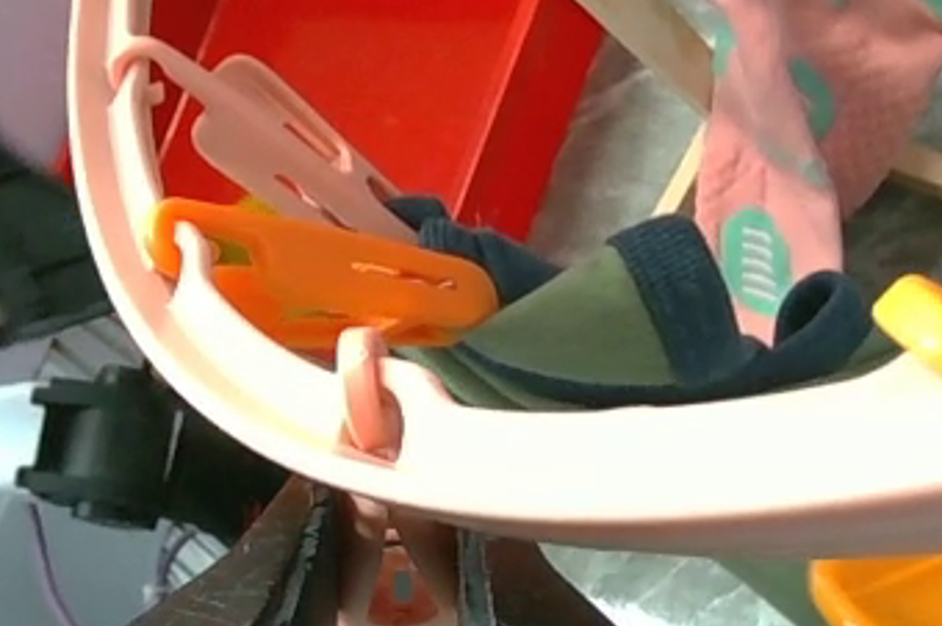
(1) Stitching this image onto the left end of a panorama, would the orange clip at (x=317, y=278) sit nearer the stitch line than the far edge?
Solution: no
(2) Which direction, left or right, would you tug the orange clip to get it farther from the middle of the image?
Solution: left
